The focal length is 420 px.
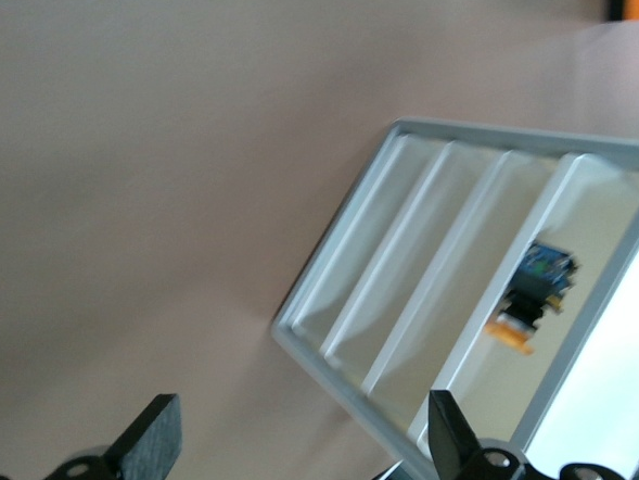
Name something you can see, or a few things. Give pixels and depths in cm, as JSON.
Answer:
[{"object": "drawer fronts", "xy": [417, 302], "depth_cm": 36.4}]

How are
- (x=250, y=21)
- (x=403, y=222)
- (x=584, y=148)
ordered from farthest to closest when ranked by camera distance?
(x=403, y=222), (x=250, y=21), (x=584, y=148)

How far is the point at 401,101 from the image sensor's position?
483mm

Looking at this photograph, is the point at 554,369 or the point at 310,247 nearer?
the point at 554,369

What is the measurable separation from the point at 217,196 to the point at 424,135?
0.742 ft

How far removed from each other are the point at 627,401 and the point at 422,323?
18.4 centimetres

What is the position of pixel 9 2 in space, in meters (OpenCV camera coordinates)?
(-0.204, -0.156, 0.283)

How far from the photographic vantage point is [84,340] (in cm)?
37.9

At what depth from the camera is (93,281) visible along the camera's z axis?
368 millimetres

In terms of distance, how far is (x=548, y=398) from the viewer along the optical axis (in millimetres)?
257

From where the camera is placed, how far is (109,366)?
1.310 feet

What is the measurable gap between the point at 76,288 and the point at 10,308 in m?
0.047

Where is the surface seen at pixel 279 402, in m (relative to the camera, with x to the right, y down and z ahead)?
(-0.051, 0.207, 0.536)

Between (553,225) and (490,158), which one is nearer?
(553,225)

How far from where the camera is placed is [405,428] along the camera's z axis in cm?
32.7

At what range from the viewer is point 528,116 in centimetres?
62.3

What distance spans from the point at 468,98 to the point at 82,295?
1.615 feet

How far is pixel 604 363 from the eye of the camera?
0.935 feet
